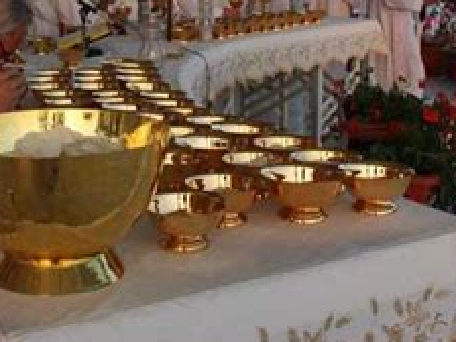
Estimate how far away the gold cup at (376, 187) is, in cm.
201.4
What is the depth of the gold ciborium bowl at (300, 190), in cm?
197.8
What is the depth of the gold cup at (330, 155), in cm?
226.7
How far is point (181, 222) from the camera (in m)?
1.828
